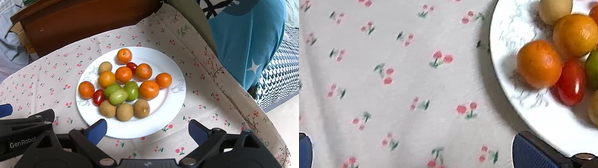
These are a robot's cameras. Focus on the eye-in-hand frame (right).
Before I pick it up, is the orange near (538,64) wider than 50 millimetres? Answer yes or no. No.
